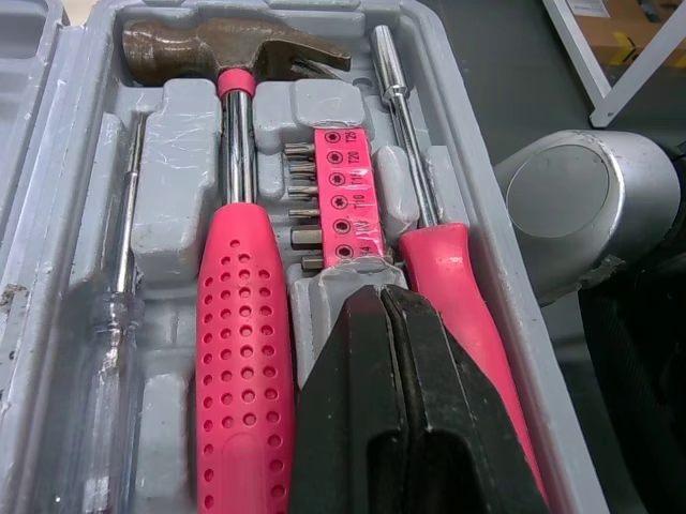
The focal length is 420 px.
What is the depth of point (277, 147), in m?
0.120
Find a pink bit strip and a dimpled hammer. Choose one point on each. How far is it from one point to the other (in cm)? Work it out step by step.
Pink bit strip: at (341, 193), depth ≈ 11.1 cm
Dimpled hammer: at (238, 214), depth ≈ 10.3 cm
Gap across the image ≈ 2.6 cm
Depth gap = 11.1 - 10.3 = 0.8 cm
Distance = sqrt(gap across the image^2 + depth gap^2) = sqrt(2.6^2 + 0.8^2) = 2.7 cm
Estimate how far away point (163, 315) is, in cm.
9.8
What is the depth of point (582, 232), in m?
0.233
